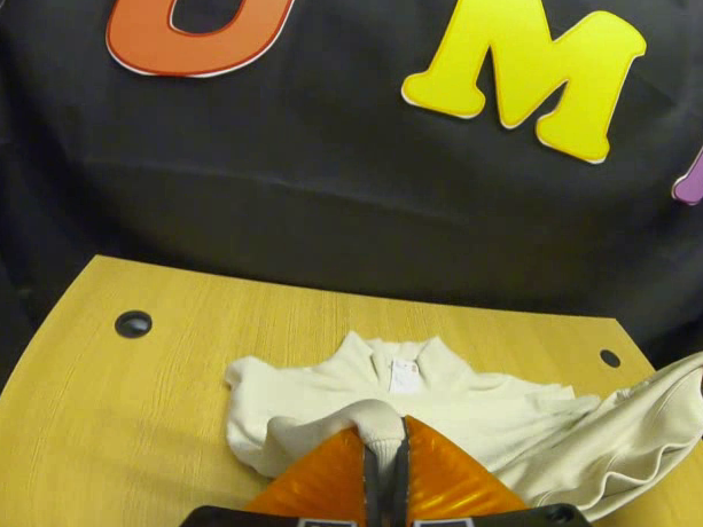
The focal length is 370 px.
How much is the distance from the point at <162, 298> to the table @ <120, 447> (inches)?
8.5
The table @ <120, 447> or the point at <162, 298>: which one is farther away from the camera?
point at <162, 298>
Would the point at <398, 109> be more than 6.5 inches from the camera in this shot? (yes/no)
yes
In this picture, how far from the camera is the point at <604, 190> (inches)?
16.0
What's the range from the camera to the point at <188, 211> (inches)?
15.7
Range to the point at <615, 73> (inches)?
11.7
